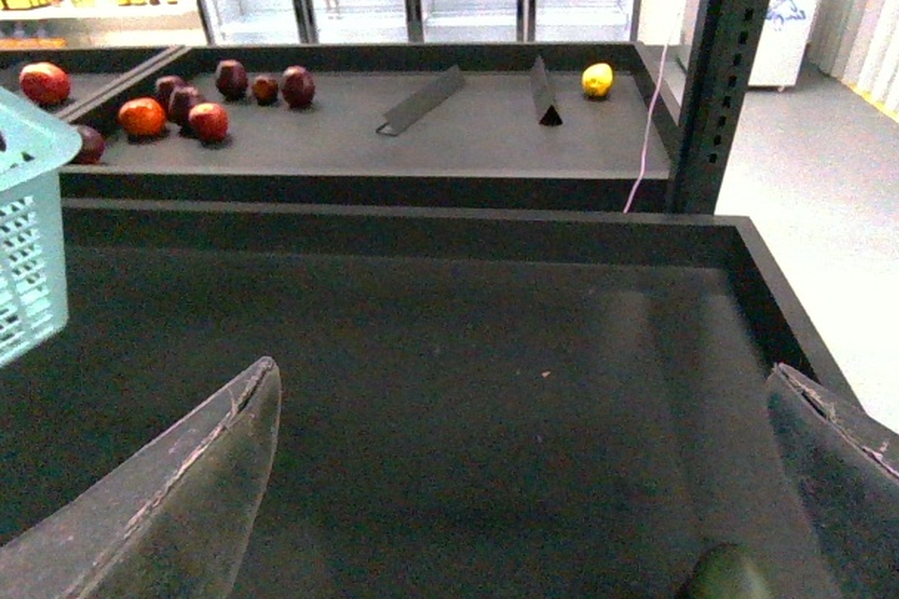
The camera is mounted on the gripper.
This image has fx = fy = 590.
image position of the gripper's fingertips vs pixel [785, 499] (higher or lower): higher
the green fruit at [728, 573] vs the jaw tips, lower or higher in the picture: lower
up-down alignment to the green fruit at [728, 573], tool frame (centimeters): 34.0 down
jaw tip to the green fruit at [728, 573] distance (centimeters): 41.8
